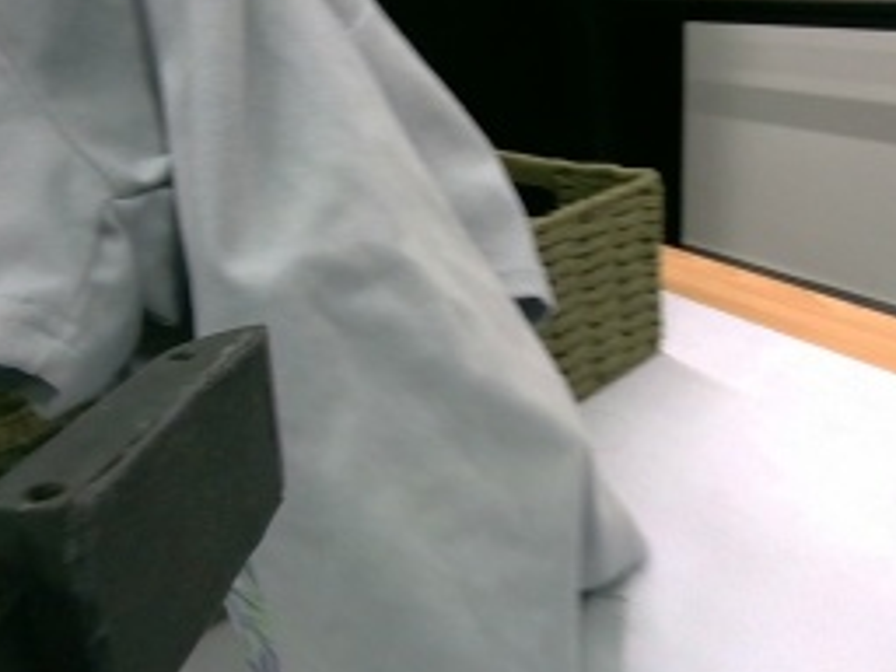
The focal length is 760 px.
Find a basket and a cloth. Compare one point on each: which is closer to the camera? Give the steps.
Basket: pixel (596, 232), depth ~ 41.5 cm
Cloth: pixel (194, 152), depth ~ 19.9 cm
Depths: 19.9 < 41.5
Closer: cloth
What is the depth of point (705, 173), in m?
1.83
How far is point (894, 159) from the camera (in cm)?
148.6
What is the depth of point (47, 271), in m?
0.20
